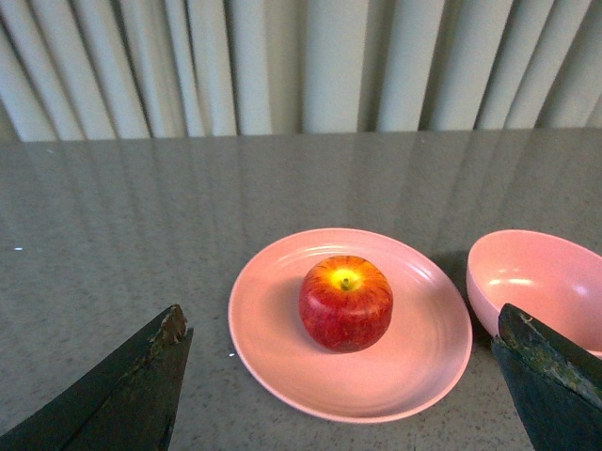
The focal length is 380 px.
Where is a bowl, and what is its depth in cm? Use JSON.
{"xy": [537, 282], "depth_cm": 35.6}
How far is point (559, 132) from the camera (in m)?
0.696
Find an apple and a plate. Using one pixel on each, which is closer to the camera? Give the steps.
Apple: at (346, 303), depth ≈ 25.8 cm
Plate: at (273, 348), depth ≈ 29.7 cm
Depths: 25.8 < 29.7
Closer to the camera: apple
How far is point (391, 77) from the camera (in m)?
0.603
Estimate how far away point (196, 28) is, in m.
0.514
